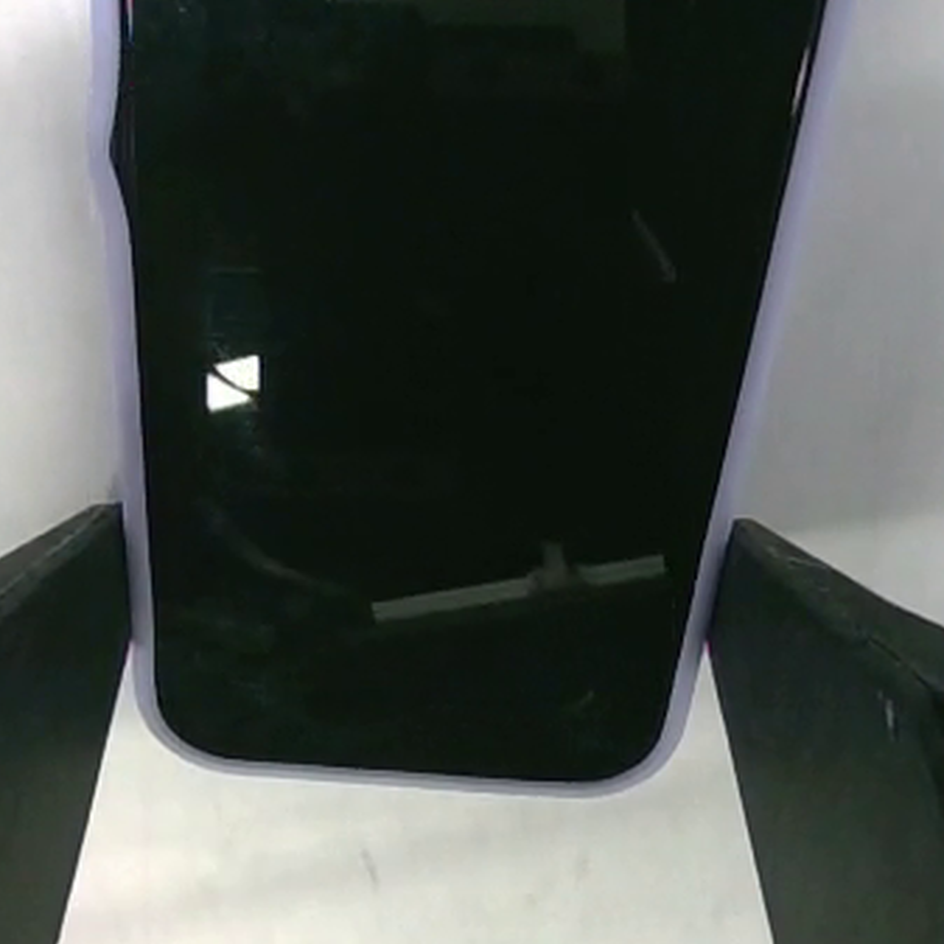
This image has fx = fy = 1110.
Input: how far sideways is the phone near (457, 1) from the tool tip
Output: 0.4cm right.
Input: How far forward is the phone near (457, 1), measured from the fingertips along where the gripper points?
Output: 1.4cm.
